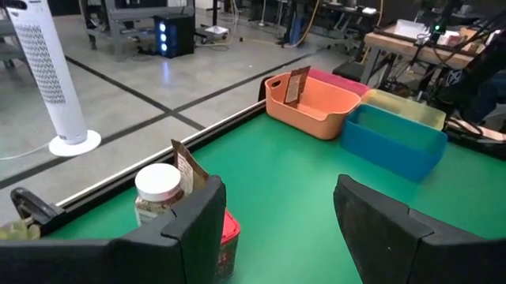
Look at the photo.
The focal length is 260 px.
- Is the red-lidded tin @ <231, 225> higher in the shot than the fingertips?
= No
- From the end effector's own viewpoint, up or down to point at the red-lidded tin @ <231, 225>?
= down
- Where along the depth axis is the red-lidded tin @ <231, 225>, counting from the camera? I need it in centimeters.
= 26.6
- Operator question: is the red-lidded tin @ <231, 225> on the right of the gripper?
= No
